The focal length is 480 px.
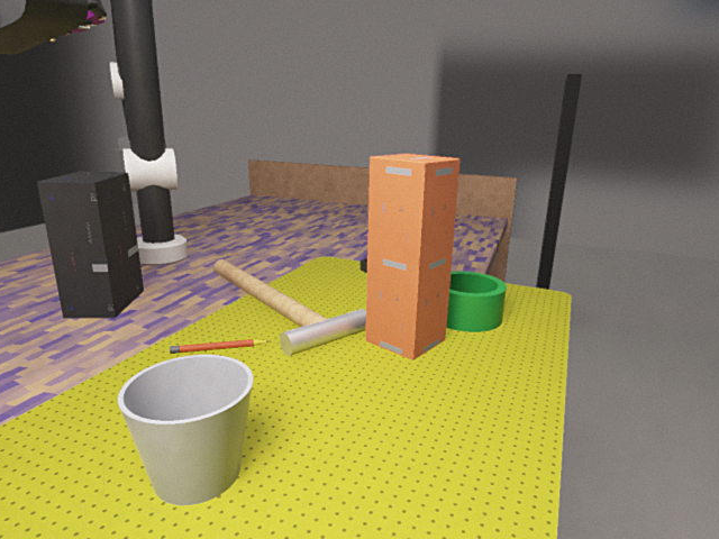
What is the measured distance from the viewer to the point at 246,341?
54.6cm

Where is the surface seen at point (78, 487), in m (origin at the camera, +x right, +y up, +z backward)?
(-0.199, -0.155, -0.346)

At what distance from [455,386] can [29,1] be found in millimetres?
447

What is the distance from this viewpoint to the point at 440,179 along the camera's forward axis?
1.589 ft

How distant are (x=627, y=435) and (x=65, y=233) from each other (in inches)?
79.64

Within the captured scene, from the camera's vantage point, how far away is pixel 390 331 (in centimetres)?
53.7

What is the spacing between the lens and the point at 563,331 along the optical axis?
1.971ft

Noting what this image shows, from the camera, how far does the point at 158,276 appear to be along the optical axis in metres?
0.774

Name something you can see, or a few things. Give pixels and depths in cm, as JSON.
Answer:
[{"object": "box", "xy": [92, 243], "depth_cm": 58.8}, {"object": "hammer", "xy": [294, 313], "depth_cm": 59.3}, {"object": "pen", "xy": [216, 346], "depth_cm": 53.9}]

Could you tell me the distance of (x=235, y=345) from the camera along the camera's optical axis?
543 mm

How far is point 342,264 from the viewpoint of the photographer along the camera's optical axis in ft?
2.787

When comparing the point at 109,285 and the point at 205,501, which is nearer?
the point at 205,501

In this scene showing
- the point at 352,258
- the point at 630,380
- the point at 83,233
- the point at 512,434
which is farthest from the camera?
the point at 630,380

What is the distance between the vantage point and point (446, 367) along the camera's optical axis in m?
0.512

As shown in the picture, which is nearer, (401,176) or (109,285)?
(401,176)

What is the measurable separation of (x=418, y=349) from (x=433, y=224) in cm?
14.0

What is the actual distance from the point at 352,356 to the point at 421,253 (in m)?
0.141

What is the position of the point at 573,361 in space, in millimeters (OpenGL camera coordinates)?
(1095, -466, -2420)
